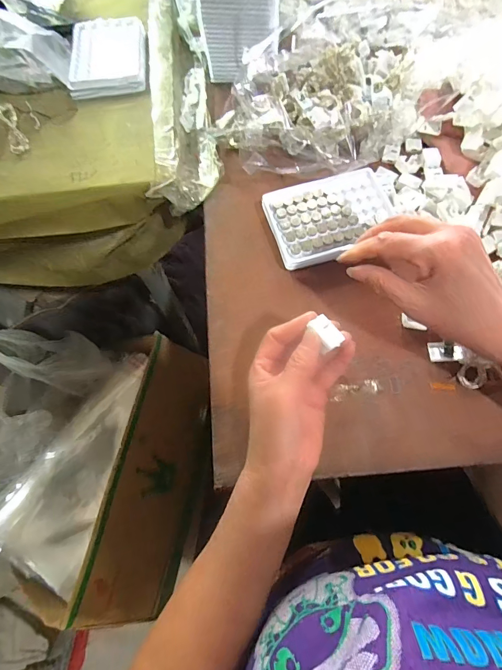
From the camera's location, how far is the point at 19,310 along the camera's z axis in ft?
3.54

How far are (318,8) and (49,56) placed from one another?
0.40 m

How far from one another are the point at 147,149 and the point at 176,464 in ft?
1.54

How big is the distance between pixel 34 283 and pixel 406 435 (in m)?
0.58

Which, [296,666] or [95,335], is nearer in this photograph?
[296,666]

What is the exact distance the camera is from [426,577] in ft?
0.74

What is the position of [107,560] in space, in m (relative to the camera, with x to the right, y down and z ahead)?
(-0.203, 0.320, 0.509)

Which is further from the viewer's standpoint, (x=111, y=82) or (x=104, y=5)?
(x=104, y=5)

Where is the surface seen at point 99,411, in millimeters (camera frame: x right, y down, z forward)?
(-274, 138, 647)

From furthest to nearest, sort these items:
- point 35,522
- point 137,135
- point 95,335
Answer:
point 95,335
point 35,522
point 137,135

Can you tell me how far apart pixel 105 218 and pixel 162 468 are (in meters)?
0.39

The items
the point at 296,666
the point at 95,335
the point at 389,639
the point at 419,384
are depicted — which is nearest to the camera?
the point at 389,639

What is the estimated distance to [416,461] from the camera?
0.31 m

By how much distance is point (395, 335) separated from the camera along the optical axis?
351mm

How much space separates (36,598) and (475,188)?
82.8 cm

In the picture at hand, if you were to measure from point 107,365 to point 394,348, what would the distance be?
0.49 meters

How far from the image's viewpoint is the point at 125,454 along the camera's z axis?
1.814 ft

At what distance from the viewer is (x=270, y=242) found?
0.40m

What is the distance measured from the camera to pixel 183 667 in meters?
0.24

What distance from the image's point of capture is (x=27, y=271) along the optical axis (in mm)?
545

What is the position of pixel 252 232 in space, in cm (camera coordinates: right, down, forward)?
(0.2, -11.8, 41.1)

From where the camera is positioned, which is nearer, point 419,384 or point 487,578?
point 487,578

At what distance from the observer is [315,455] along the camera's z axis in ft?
0.94
